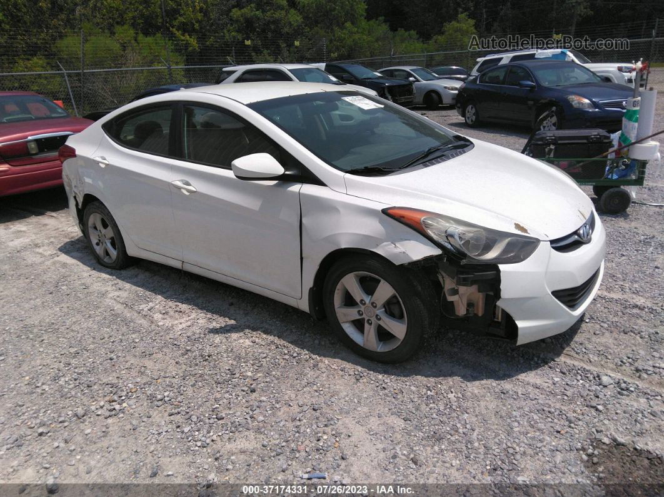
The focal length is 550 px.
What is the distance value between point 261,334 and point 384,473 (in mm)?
1525

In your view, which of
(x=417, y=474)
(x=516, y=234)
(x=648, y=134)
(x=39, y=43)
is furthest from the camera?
(x=39, y=43)

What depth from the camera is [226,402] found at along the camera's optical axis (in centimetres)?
308

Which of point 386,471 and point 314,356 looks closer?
point 386,471

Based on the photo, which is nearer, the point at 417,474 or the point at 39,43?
the point at 417,474

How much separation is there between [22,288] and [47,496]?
2.82 m

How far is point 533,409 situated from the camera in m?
2.85

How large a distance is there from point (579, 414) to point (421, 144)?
205 cm

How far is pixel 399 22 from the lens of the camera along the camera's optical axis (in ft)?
195

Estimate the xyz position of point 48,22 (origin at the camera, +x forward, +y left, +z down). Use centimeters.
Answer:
(2495, 1280, -1022)

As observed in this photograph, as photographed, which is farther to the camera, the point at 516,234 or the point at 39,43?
the point at 39,43

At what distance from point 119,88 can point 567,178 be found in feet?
53.9

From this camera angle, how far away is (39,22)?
81.2 ft

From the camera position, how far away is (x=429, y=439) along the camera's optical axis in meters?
2.70

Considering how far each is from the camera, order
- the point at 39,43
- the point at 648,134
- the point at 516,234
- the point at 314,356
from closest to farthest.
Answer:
the point at 516,234
the point at 314,356
the point at 648,134
the point at 39,43

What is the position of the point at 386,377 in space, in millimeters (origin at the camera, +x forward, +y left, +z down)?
(3197, -316, 749)

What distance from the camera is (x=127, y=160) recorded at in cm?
450

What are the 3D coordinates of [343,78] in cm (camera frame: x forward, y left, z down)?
(1659, -35, -511)

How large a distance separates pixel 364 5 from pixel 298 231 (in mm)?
38702

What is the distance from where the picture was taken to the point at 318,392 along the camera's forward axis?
10.3 feet

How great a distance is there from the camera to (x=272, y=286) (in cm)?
367

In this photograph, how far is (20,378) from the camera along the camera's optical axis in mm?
3459

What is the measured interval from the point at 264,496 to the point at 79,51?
20.6m
